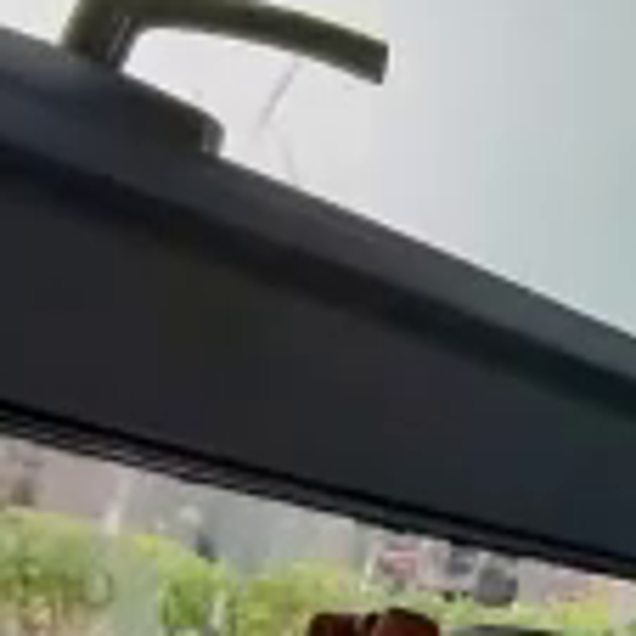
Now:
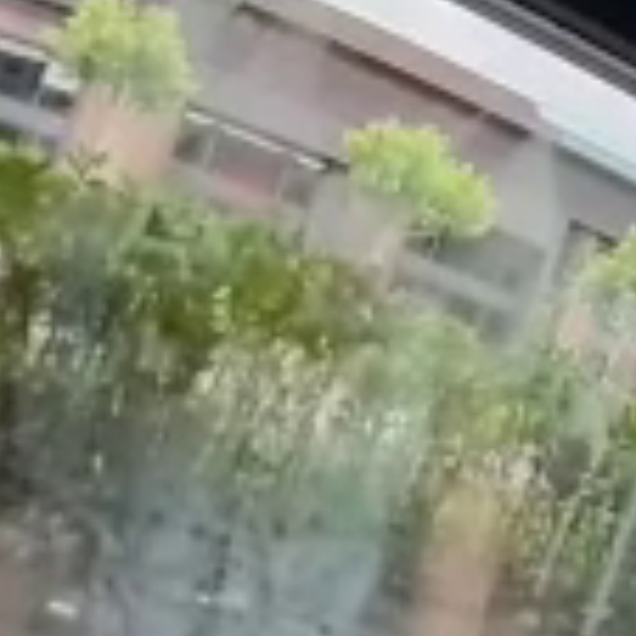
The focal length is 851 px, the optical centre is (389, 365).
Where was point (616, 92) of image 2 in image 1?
[264, 500]
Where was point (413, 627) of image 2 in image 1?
out of view
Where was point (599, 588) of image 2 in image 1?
out of view
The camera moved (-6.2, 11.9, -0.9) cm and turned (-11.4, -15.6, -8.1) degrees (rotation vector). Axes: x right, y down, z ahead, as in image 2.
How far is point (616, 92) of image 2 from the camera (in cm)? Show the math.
In image 1: (264, 500)
Lens distortion: too large to triangulate
Estimated depth ≈ 40.8 cm
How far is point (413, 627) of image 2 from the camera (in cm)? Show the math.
In image 1: out of view, so can't triangulate
Estimated depth ≈ 42.9 cm
